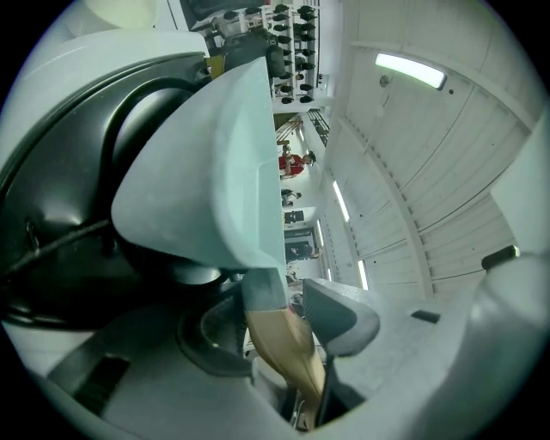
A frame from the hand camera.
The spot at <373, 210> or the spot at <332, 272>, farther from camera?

spot at <332, 272>

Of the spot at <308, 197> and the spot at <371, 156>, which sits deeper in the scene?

spot at <308, 197>

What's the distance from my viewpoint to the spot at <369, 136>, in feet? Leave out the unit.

6.7

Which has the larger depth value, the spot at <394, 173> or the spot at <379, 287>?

spot at <379, 287>

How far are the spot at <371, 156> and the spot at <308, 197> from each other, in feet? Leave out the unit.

8.1

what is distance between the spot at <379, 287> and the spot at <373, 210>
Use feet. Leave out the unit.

5.4

